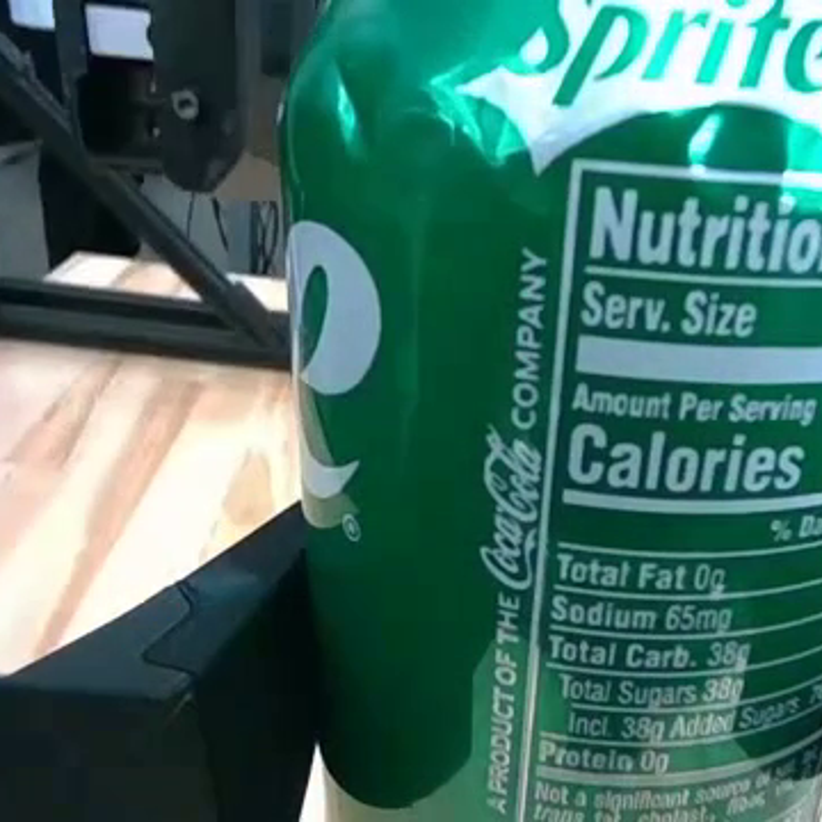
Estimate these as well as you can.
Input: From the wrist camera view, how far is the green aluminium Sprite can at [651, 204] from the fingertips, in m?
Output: 0.067 m
